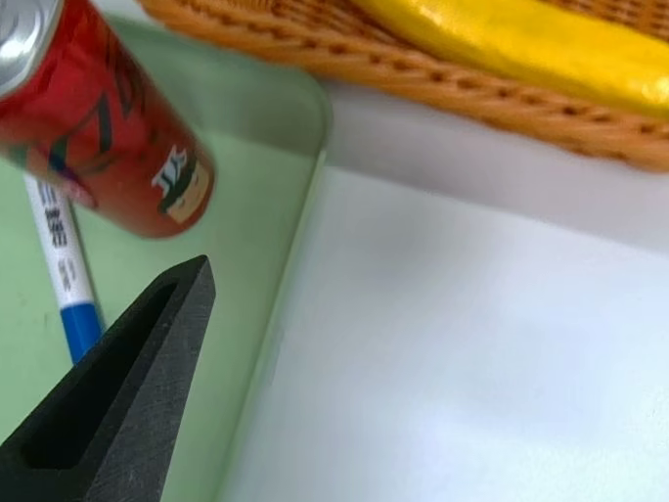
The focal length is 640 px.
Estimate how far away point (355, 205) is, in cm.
31.7
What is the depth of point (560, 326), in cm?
31.0
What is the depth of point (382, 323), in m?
0.308
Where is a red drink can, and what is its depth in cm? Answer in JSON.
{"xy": [98, 124], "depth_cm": 19.9}
